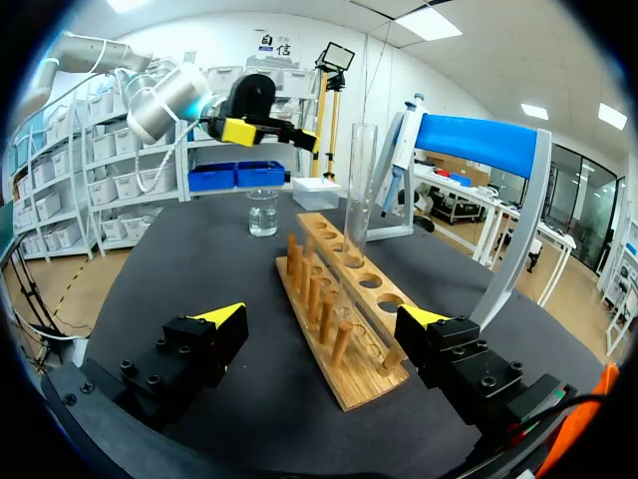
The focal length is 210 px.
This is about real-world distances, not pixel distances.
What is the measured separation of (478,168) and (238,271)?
5.500 m

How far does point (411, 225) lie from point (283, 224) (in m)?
0.302

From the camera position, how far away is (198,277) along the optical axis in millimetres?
277

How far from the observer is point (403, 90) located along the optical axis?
2.432 m

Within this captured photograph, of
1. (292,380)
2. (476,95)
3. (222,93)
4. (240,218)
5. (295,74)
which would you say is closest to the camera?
(292,380)

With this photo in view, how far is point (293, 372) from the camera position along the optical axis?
0.549 ft

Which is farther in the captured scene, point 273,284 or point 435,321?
point 273,284

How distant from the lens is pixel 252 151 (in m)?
2.087

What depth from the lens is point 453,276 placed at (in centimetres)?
32.2

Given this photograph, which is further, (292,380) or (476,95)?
(476,95)

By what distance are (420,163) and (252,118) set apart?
225.9 centimetres

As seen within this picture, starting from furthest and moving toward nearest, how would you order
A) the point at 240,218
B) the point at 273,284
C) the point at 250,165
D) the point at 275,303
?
the point at 250,165 > the point at 240,218 > the point at 273,284 > the point at 275,303

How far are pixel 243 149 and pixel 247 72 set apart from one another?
0.882 metres

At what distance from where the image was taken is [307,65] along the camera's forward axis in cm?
185.7

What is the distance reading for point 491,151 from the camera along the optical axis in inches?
7.52

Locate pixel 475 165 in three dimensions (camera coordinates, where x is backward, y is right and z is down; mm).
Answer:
(-3721, 3480, -1550)

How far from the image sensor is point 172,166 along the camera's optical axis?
153.7cm

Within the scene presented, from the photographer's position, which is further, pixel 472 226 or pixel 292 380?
pixel 472 226

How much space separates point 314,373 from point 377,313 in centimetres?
9.5

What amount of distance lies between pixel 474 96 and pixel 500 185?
245.9cm

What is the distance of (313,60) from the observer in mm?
1846

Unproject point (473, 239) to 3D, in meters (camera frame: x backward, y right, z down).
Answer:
(-2.453, 2.139, 0.088)

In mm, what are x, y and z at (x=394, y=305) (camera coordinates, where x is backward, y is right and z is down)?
(-261, 96, 99)
